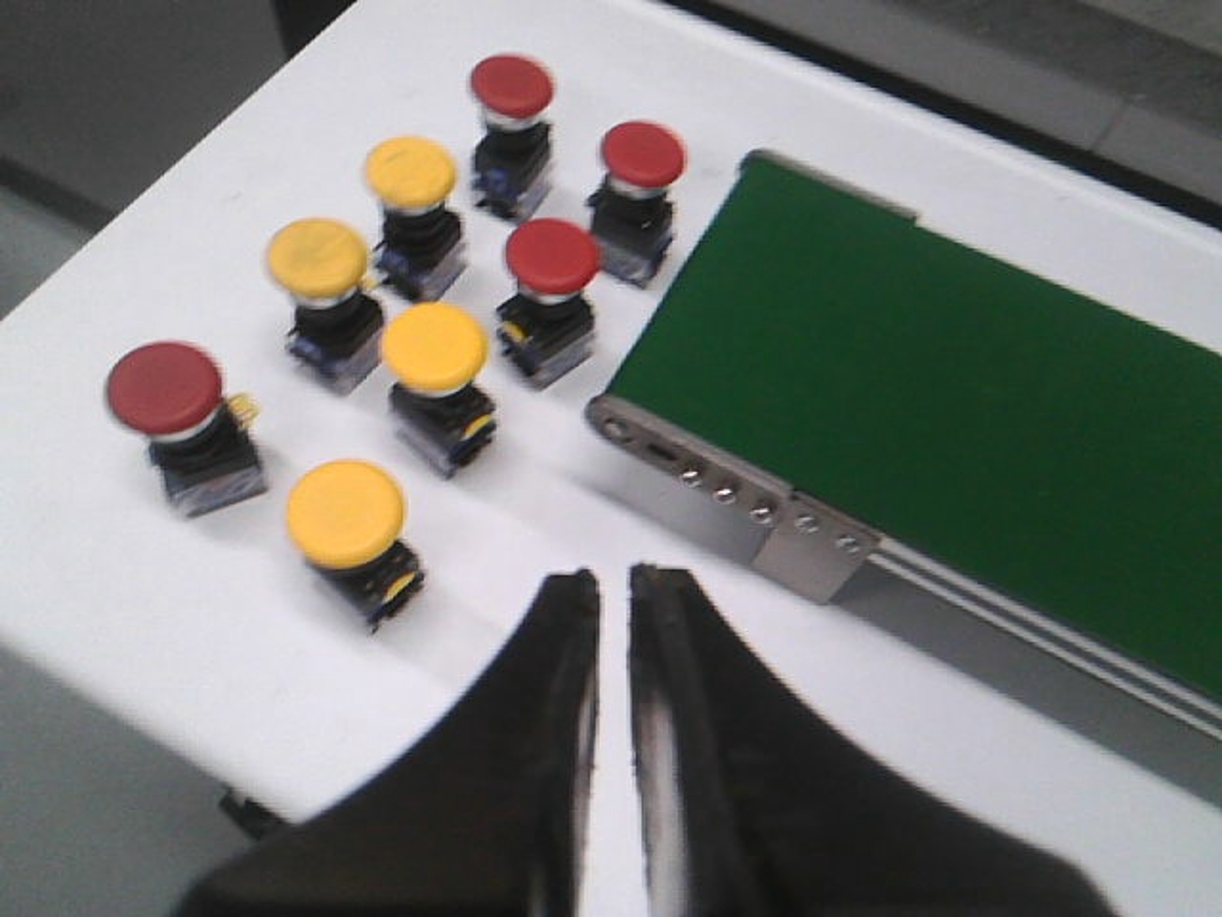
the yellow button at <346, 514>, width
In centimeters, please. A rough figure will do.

The span of the yellow button at <346, 514> from edge to edge is 4 cm.

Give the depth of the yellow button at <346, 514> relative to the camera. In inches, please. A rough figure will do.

From the lens, the yellow button at <346, 514> is about 12 in away.

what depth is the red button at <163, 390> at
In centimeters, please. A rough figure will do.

Relative to the camera, the red button at <163, 390> sits at a depth of 32 cm.

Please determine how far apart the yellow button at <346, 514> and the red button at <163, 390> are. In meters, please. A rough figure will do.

The distance of the yellow button at <346, 514> from the red button at <163, 390> is about 0.08 m.

